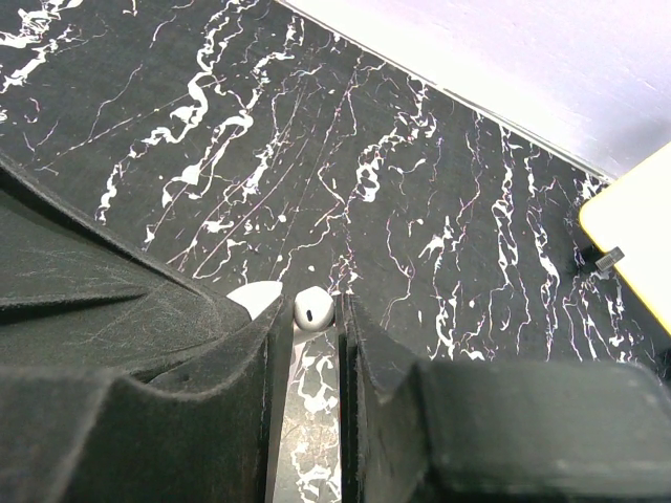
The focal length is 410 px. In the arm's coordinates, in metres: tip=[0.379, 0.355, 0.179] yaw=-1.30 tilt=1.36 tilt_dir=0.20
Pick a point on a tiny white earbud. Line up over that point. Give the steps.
Tiny white earbud: at (312, 306)
Going straight down, the gripper lands at: (313, 301)
Offset right in the picture ≈ -0.002 m
Offset up in the picture ≈ -0.004 m
Picture right, in the arm's axes = (cos(yaw), sin(yaw)) = (cos(-1.30), sin(-1.30)) = (0.267, -0.964)
Picture up, in the arm's axes = (-sin(yaw), cos(yaw)) = (0.964, 0.267)
Move = offset right · picture right + offset up · picture up = -0.002 · (0.267, -0.964) + (-0.004) · (0.964, 0.267) = (-0.004, 0.001) m
Target = tip + move = (0.379, 0.355) + (-0.004, 0.001) = (0.375, 0.356) m
Length of the move = √((-0.004)² + 0.001²) = 0.004 m
Lined up to begin with (within 0.02 m)? 0.004 < 0.02, so yes
